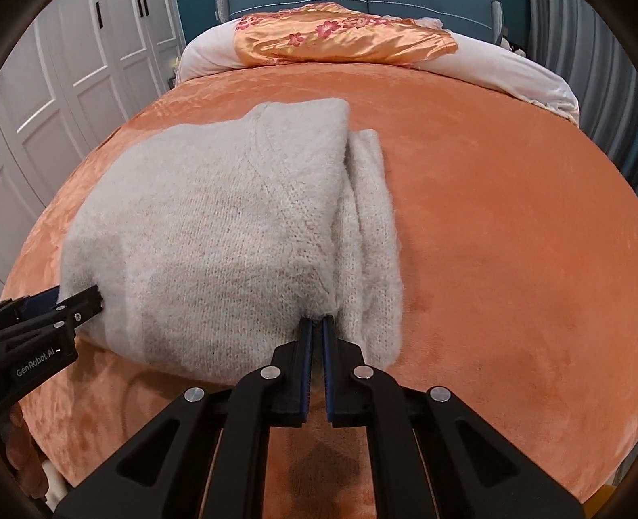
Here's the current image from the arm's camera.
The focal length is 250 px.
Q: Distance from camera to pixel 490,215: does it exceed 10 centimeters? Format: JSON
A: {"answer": true}
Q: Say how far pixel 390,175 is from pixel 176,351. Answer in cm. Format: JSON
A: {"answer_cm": 21.6}
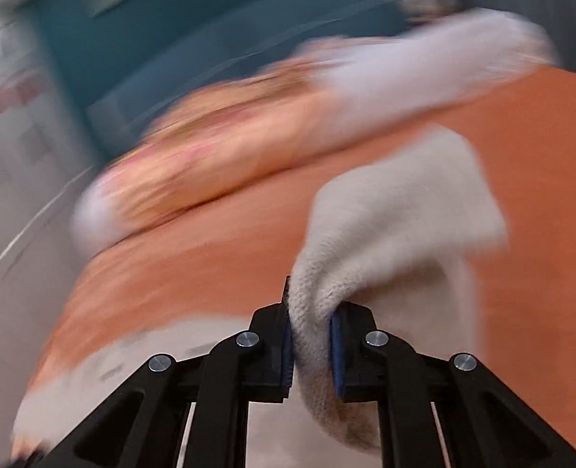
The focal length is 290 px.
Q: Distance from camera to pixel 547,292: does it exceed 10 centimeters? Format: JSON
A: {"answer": true}
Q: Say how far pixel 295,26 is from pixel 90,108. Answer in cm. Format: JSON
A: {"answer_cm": 135.2}
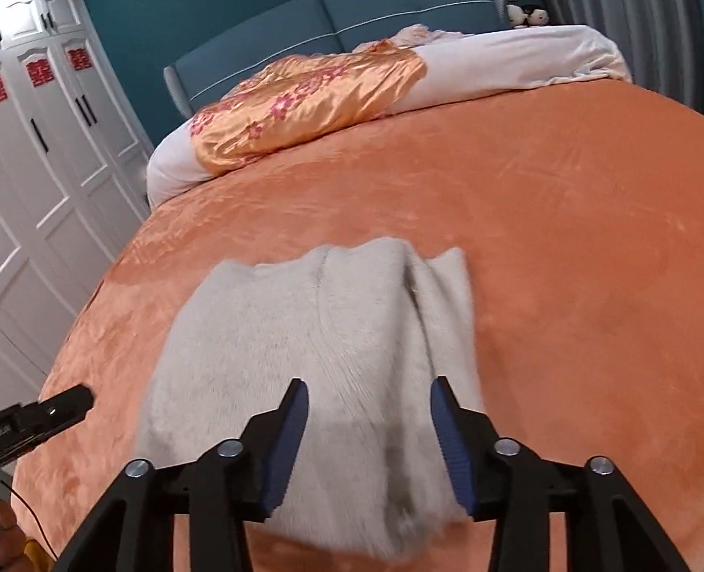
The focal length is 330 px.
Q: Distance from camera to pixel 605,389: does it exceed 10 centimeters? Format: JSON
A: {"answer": true}
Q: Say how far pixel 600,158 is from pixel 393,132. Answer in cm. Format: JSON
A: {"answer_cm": 44.0}
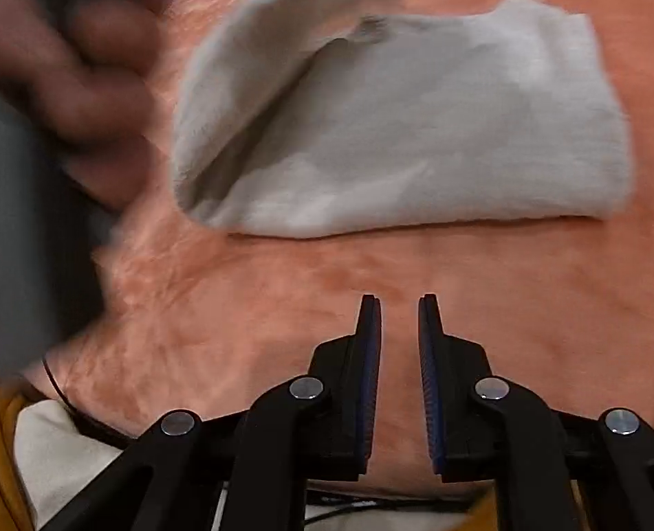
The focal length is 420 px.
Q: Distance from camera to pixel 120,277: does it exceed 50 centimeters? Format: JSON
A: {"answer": false}
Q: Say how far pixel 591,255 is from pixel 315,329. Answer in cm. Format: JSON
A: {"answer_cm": 15.8}
